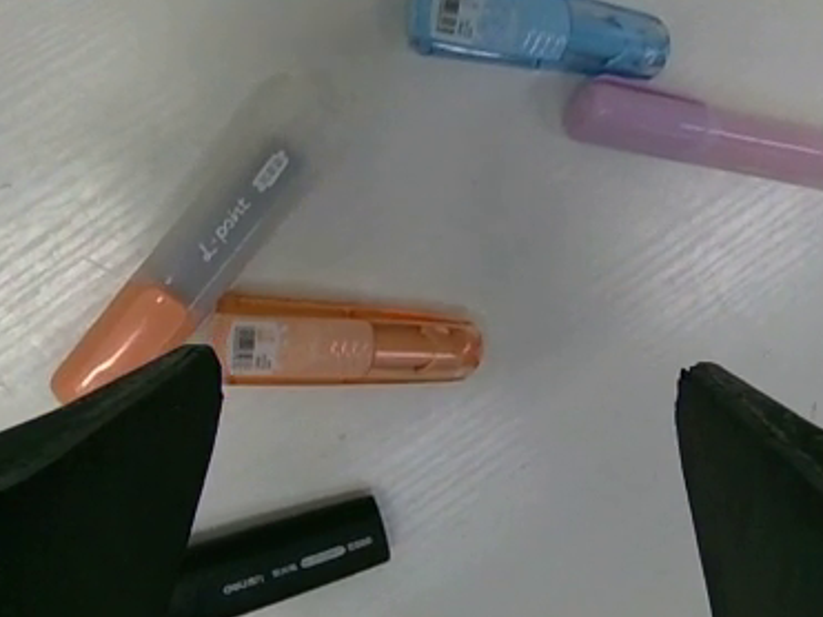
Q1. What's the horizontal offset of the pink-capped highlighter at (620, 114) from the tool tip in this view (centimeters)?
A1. 4.8 right

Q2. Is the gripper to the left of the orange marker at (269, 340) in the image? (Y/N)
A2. N

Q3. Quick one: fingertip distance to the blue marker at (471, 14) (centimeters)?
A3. 14.3

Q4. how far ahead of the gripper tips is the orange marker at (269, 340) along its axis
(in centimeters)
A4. 6.8

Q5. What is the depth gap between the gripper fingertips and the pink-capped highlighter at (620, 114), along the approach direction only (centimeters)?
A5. 12.9

